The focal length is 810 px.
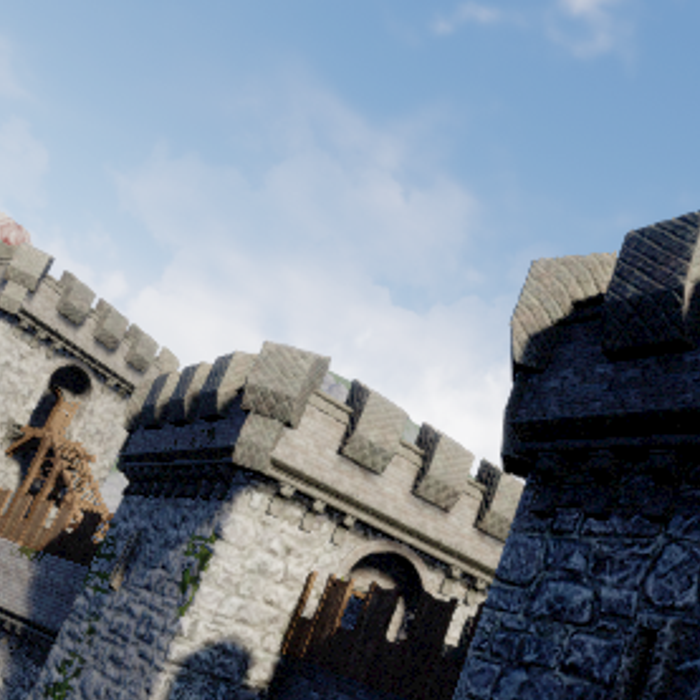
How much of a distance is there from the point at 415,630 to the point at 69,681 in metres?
12.8

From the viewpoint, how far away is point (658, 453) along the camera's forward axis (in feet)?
31.2

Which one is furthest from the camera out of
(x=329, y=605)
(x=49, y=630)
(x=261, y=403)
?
(x=49, y=630)

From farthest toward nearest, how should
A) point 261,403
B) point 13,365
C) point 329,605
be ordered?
1. point 13,365
2. point 261,403
3. point 329,605

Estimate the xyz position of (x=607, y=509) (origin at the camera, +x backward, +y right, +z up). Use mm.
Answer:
(-10079, 3394, -2100)

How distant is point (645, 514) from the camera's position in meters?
9.36

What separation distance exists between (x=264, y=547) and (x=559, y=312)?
36.7 ft

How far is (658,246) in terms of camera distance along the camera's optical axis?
34.8ft

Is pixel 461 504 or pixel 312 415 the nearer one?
pixel 312 415

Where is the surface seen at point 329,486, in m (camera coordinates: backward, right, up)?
(-21.00, -0.46, -3.65)

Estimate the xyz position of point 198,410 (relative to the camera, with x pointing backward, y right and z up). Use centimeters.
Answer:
(-2468, -430, -199)

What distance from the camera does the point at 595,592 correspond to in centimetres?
958

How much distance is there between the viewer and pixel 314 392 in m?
21.3

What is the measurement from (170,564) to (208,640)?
3075 millimetres

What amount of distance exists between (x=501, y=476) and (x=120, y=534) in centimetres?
1244

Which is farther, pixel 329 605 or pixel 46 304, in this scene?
pixel 46 304

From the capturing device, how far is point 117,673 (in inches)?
829

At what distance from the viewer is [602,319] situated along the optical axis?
10.9 meters

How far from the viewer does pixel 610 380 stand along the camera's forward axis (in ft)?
35.3

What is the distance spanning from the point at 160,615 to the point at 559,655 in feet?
45.1

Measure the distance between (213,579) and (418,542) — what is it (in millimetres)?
5874

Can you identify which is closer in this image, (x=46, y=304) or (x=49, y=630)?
(x=49, y=630)

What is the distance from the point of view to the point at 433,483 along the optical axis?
2220 cm
